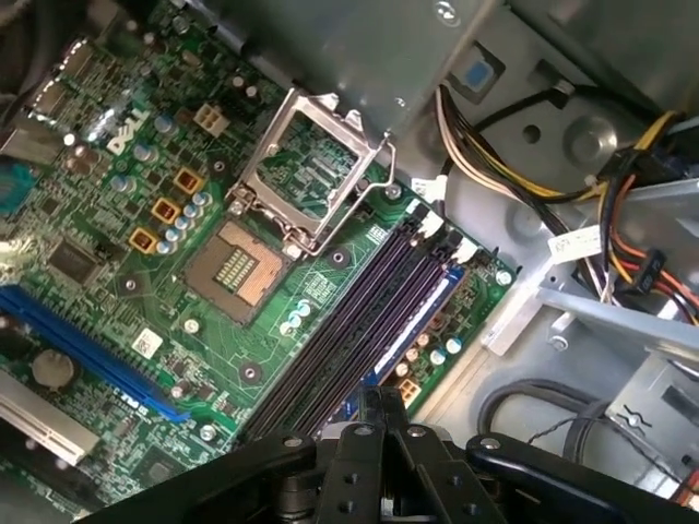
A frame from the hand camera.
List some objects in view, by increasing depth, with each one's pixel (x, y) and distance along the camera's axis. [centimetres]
black cable bundle: [609, 197], 17.4 cm
green computer motherboard: [130, 236], 21.0 cm
black cable bundle: [439, 205], 21.4 cm
black cable bundle: [554, 95], 22.4 cm
black cable bundle: [585, 406], 22.5 cm

